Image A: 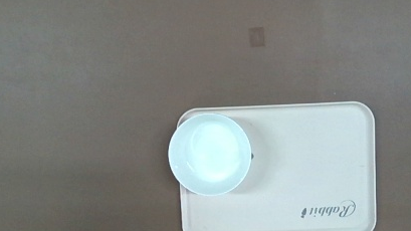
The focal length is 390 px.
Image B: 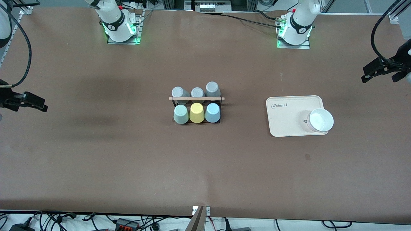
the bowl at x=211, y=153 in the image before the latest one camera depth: 59 centimeters.
